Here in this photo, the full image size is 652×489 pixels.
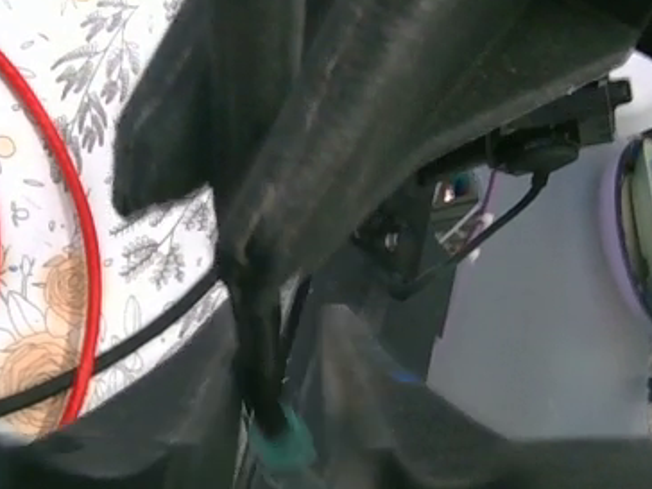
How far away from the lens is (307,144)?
54 millimetres

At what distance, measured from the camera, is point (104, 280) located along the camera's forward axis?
303 millimetres

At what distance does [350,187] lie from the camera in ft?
0.20

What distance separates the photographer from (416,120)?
0.242 feet

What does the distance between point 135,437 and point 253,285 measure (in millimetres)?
29

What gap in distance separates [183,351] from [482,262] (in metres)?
0.46

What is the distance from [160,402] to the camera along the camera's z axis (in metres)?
0.09

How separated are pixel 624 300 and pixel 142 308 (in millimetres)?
599

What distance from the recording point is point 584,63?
0.318 feet

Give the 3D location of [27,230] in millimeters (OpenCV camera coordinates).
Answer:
(-122, -6, 280)

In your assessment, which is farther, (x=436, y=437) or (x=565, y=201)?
(x=565, y=201)

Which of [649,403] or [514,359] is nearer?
[514,359]

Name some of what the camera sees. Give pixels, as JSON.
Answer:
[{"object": "black cable", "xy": [158, 326]}]

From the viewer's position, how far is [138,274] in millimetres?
316

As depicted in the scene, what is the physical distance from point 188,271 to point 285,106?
291 mm

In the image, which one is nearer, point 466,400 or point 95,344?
point 95,344

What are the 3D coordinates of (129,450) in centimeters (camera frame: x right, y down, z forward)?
(-2.0, 2.1, 7.2)

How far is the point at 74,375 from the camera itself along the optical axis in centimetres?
27.6
